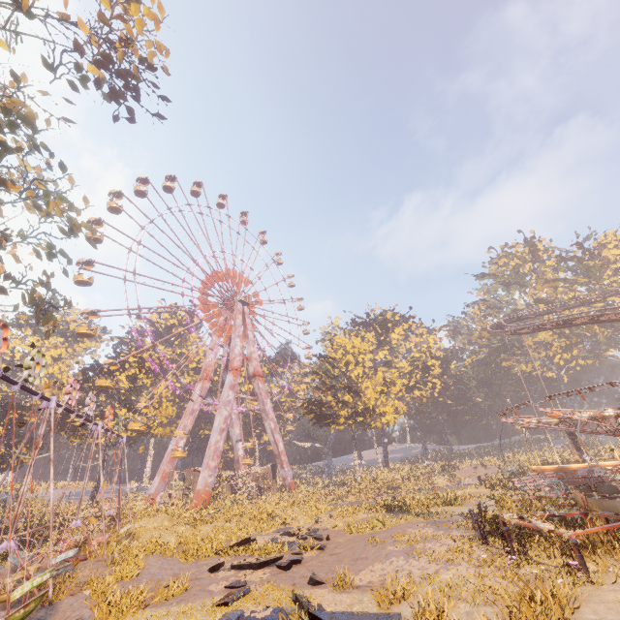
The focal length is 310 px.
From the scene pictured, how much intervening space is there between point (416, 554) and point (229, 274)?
1798 inches

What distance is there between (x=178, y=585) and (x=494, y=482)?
1046 inches

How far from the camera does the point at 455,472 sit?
141 feet

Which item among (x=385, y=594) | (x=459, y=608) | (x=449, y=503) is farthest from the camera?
(x=449, y=503)

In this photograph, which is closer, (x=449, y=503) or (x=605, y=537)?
(x=605, y=537)

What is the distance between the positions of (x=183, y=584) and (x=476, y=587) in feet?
27.8

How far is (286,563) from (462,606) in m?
6.49

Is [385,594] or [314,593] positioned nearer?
[385,594]

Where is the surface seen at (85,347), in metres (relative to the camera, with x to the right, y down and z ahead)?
(-51.23, 8.52, 70.81)

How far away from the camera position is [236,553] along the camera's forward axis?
13.4 m

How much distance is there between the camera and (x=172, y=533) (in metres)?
19.9

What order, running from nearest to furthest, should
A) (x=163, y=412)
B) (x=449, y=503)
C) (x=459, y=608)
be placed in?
(x=459, y=608), (x=449, y=503), (x=163, y=412)

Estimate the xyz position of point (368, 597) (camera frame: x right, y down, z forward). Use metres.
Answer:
(1.46, 7.18, 7.75)

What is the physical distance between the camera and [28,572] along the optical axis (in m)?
9.56

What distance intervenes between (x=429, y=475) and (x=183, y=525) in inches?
1326

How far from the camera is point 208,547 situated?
45.9ft

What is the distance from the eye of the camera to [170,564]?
12734 mm

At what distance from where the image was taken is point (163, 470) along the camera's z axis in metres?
35.8

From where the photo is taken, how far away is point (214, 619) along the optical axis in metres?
7.32

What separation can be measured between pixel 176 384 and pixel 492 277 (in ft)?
233

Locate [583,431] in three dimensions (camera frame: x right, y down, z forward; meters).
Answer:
(9.90, 4.40, 11.22)

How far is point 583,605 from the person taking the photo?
5.64 m

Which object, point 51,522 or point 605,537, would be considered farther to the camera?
point 51,522
